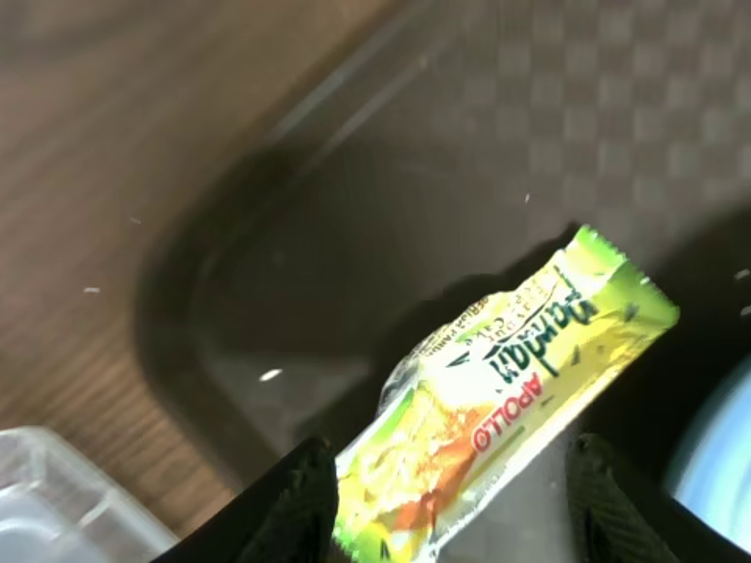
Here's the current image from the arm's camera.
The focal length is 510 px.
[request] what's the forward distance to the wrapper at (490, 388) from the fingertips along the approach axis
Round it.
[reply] ~7 cm.
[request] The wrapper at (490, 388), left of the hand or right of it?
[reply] Right.
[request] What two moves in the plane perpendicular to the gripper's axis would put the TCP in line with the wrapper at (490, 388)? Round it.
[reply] Right: 2 cm; down: 4 cm.
